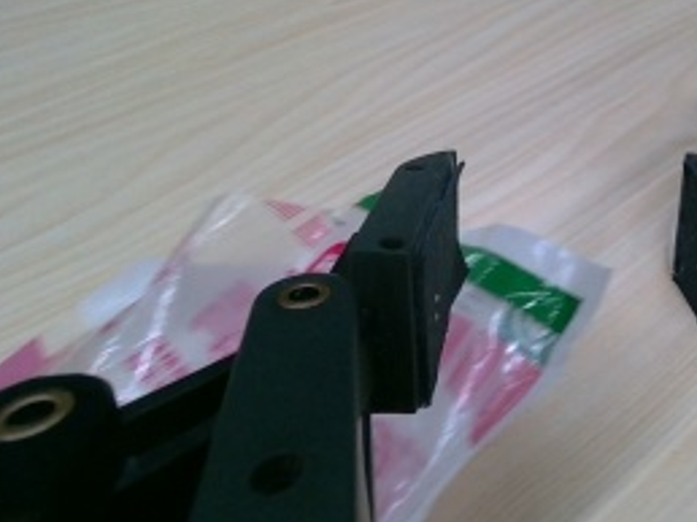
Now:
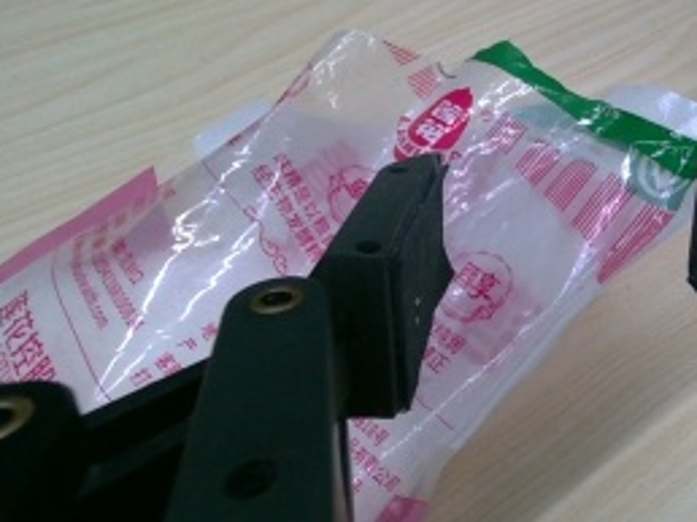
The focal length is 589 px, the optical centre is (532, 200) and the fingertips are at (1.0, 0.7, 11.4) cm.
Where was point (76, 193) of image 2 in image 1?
out of view
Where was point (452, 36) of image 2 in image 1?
[362, 147]
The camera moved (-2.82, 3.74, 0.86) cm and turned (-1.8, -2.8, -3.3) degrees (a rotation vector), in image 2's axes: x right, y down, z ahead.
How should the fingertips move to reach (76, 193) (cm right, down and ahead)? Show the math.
Match in image 1: out of view, so can't triangulate
Depth by eye ~ 20.6 cm
Right of the camera ~ -16.1 cm
Down from the camera ~ -0.3 cm
Offset = (right, down, depth) - fingertips = (-16.1, -0.3, 20.6) - (1.0, 0.7, 11.4) = (-17.1, -1.0, 9.2) cm
Between the fingers? no
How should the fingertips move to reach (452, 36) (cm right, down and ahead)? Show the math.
Match in image 1: (362, 147)
Lens distortion: small
Without the rotation = (362, 147) rotated by (1.8, 2.8, 3.3) degrees = (396, 120)
Disparity in y = 120 - 36 = 84 px
Pixels from centre = 120 - 200 = -80 px
Depth = (focal length * move down - pixels from centre * move ahead) / disparity = (589 * 3.74 - (-80) * 0.86) / 84 = (2202.86 - (-68.8)) / 84 = 2271.66 / 84 = 27.0 cm
Right of the camera = (x - centre x) * depth / focal length = (452 - 532) * 27.0 / 589 = -3.7 cm
Down from the camera = (y - centre y) * depth / focal length = (36 - 200) * 27.0 / 589 = -7.5 cm
Offset = (right, down, depth) - fingertips = (-3.7, -7.5, 27.0) - (1.0, 0.7, 11.4) = (-4.7, -8.2, 15.6) cm
Between the fingers? no
